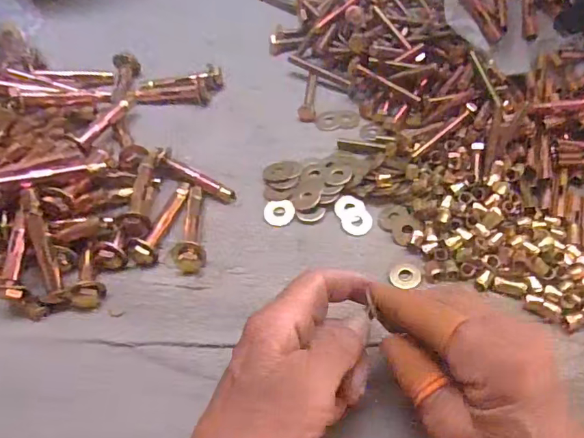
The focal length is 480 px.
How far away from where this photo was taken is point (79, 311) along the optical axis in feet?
0.976

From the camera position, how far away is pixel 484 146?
0.325 metres

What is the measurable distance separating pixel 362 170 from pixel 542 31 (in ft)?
0.683

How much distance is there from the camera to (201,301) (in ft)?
0.985

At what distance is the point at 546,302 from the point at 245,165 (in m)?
0.231

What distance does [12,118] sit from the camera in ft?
1.182

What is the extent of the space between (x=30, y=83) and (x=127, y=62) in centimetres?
7.6

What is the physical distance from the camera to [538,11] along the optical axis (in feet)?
1.309

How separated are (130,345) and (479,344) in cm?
19.4

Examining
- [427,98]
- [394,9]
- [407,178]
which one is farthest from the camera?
[394,9]

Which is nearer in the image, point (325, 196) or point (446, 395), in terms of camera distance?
point (446, 395)

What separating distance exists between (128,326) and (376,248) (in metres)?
0.159

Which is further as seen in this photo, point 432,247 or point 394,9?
point 394,9

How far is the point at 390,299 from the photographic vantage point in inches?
8.91

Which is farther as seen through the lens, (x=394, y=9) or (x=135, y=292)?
(x=394, y=9)

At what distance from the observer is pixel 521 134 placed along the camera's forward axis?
0.336 metres

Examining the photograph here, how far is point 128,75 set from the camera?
429 millimetres

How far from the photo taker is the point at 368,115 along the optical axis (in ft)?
1.282

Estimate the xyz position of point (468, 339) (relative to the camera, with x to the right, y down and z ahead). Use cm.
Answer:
(7.6, 5.2, 19.1)

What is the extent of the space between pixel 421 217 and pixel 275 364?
15.9 cm

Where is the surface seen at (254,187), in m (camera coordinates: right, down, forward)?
(-0.024, -0.020, 0.356)

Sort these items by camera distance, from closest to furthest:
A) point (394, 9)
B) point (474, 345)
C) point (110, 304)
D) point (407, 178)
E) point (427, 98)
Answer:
point (474, 345) → point (110, 304) → point (407, 178) → point (427, 98) → point (394, 9)

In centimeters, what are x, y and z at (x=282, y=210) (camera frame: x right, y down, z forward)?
(-0.4, -0.4, 33.7)
